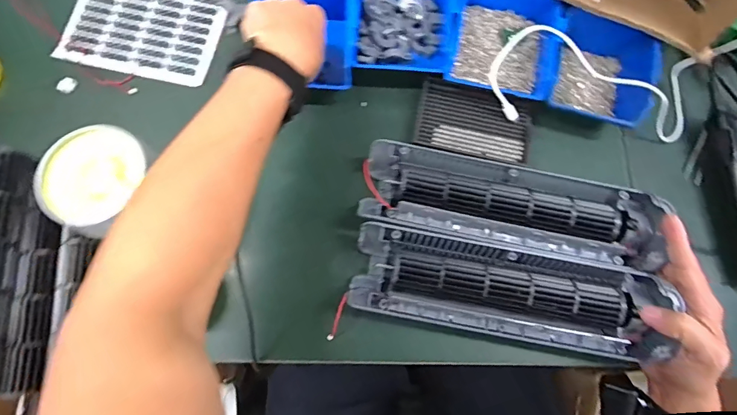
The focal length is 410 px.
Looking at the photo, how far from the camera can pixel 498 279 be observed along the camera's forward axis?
407 mm

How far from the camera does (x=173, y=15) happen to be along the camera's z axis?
21.10 inches

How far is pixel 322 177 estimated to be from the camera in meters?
0.503

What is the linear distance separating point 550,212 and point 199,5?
503 millimetres

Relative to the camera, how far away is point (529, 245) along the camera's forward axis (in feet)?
1.382

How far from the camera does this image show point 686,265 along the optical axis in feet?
1.264

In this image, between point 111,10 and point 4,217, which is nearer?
point 4,217

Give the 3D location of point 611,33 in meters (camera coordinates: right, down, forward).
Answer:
(0.308, -0.221, 0.523)

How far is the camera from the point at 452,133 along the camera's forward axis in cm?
49.6

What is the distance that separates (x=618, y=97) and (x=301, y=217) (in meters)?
0.422

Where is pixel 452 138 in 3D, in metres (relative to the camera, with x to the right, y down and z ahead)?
(0.100, -0.083, 0.493)

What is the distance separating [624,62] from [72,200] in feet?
2.052

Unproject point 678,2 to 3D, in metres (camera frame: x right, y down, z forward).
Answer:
(0.404, -0.267, 0.538)

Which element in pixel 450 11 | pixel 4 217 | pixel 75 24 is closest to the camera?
pixel 4 217

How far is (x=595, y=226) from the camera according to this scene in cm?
42.5

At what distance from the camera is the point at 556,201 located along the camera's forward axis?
433 mm

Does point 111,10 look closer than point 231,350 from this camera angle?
No

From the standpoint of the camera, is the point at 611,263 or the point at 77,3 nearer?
the point at 611,263

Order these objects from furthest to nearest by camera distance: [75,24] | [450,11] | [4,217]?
[75,24] > [450,11] > [4,217]

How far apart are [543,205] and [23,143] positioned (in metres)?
0.578

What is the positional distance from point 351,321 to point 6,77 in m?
0.513

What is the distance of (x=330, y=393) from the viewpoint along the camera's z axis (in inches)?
20.66

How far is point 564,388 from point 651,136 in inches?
16.91
